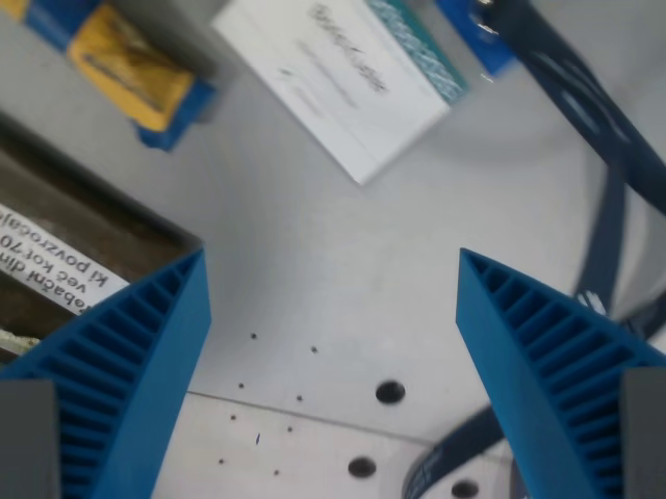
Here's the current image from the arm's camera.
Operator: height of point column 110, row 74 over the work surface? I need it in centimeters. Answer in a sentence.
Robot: Its height is 3.2 cm.
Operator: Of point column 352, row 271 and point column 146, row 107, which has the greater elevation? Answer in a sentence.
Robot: Point column 146, row 107 is higher.
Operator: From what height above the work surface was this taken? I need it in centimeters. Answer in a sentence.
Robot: It's 30.8 cm up.
